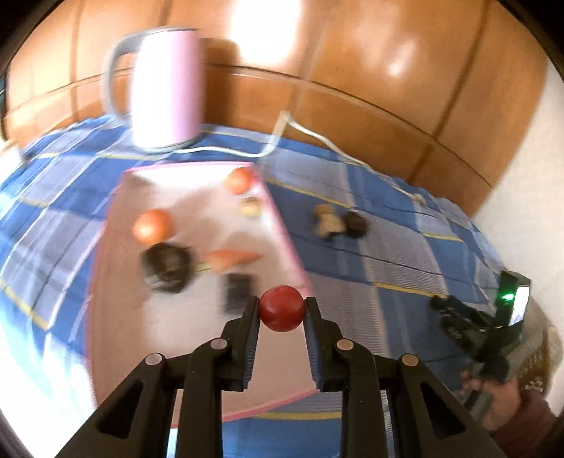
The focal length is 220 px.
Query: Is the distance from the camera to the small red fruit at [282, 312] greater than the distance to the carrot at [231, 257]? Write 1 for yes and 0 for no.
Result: 0
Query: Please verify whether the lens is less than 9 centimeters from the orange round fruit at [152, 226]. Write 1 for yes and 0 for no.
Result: 0
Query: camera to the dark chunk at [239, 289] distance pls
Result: 16.1 centimeters
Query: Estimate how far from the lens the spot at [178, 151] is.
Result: 33.6 centimeters
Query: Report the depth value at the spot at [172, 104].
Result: 27.4 centimeters
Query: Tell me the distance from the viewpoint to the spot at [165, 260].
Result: 16.6 centimeters
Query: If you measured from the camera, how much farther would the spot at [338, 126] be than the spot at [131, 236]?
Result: 26.0 centimeters
